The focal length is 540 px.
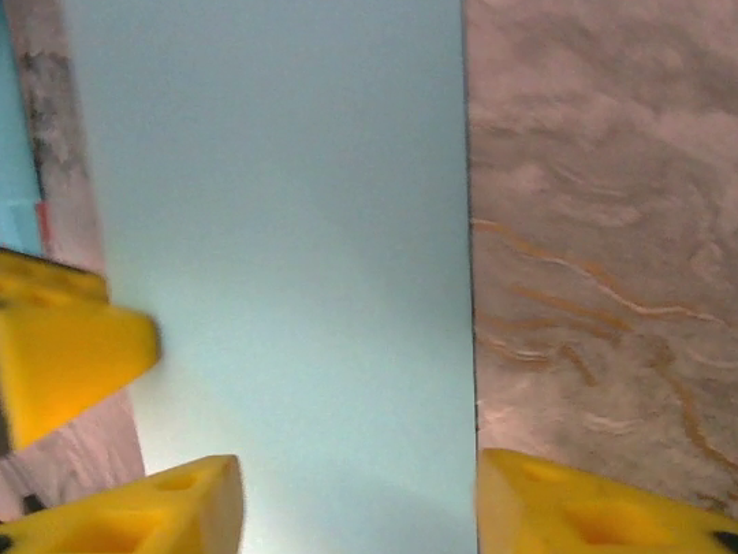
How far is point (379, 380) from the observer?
0.126 meters

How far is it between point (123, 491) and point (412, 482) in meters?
0.070

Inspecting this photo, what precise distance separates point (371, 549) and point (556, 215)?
0.320 feet

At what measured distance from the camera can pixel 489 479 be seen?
86 millimetres

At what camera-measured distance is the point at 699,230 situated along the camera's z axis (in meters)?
0.079

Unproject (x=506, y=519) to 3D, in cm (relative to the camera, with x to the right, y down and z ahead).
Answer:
(2.0, 3.5, 7.8)

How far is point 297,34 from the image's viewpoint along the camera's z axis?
0.122 meters

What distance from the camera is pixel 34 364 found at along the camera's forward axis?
12.2 cm

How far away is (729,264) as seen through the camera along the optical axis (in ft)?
0.253

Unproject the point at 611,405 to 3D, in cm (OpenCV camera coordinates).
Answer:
(4.1, 2.2, 9.2)

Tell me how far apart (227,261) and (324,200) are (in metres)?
0.034

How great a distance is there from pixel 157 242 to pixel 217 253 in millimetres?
22

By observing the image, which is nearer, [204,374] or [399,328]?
[399,328]

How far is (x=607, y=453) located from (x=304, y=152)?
0.089 meters

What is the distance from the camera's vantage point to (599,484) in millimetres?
76

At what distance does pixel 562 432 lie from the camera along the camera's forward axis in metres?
0.099

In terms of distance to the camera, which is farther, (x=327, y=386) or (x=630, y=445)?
(x=327, y=386)

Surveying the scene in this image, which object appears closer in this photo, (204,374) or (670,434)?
(670,434)

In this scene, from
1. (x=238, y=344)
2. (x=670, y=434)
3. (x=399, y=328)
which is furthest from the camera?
(x=238, y=344)

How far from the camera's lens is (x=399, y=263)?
0.118 m

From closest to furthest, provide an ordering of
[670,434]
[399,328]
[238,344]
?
[670,434], [399,328], [238,344]

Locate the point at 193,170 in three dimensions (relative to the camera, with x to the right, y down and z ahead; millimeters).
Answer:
(-47, -28, 141)

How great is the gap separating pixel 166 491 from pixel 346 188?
0.239ft
